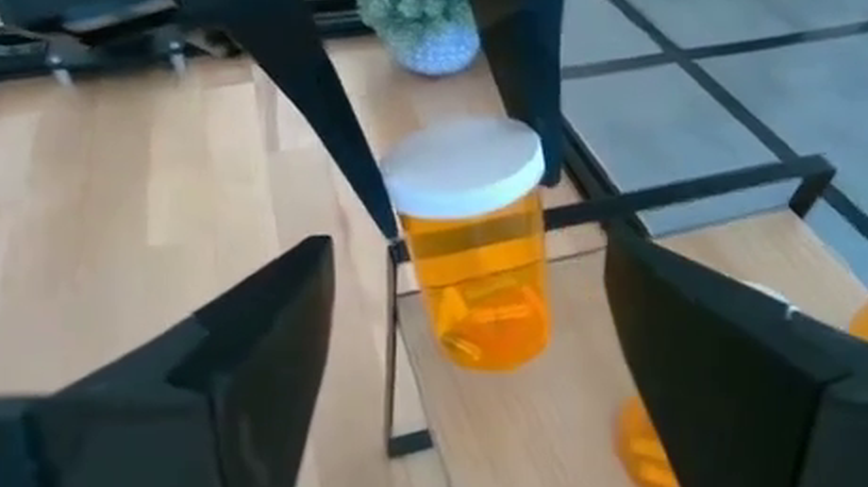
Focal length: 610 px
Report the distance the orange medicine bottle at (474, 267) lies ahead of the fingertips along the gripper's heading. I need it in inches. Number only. 2.2
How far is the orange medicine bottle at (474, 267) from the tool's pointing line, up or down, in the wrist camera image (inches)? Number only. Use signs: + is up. -1.3
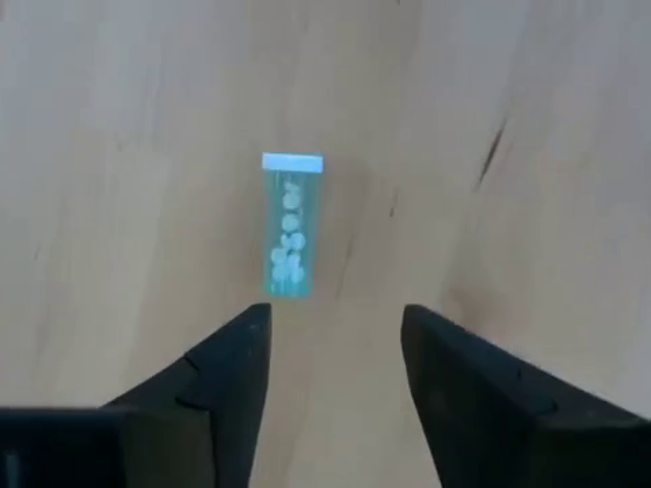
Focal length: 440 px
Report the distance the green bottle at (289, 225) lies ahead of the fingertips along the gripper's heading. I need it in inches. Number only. 3.7
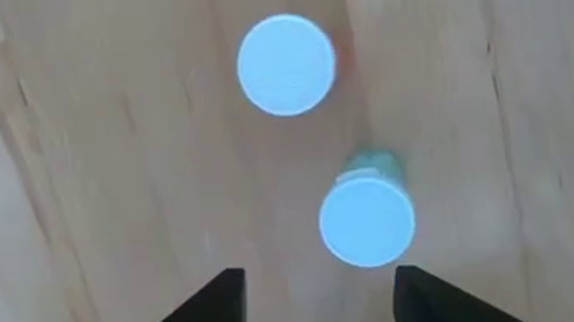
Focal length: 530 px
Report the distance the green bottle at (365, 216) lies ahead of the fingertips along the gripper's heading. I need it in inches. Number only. 1.5
